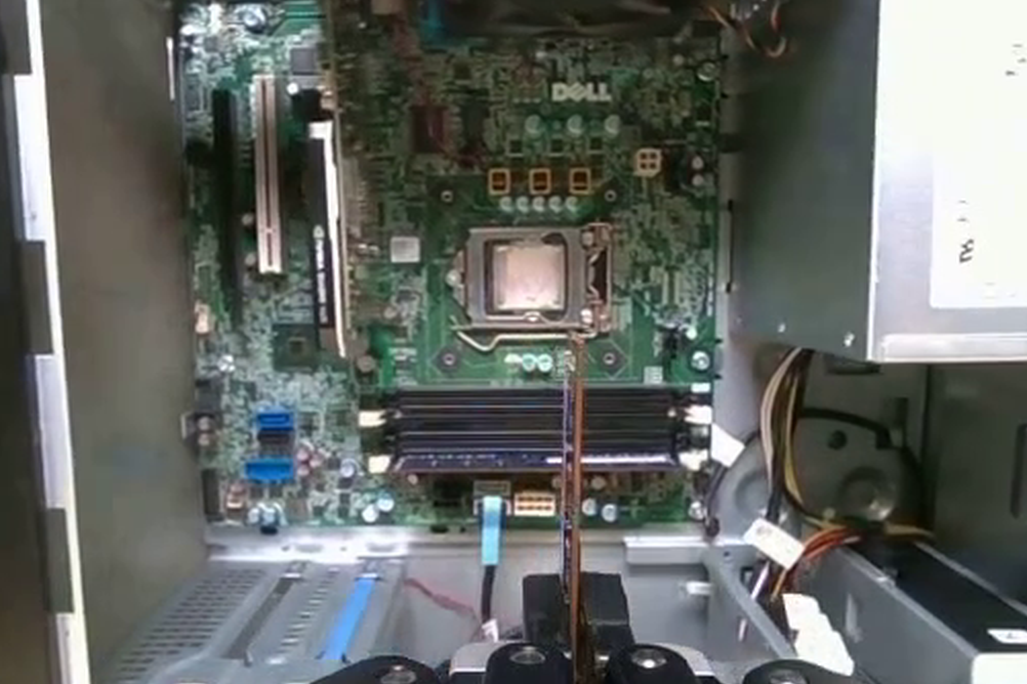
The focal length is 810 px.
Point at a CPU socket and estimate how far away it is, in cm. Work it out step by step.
Location: (531, 279)
Edges: (457, 280), (609, 277)
Apparent span = sqrt((609 - 457)^2 + (280 - 277)^2) = 152 px
True span: about 7.0 cm
Depth = focal length * true span / apparent span = 810 * 7.0 / 152 = 37.3 cm
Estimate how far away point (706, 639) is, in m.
0.410
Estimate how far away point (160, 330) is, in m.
0.348
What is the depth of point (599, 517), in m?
0.390
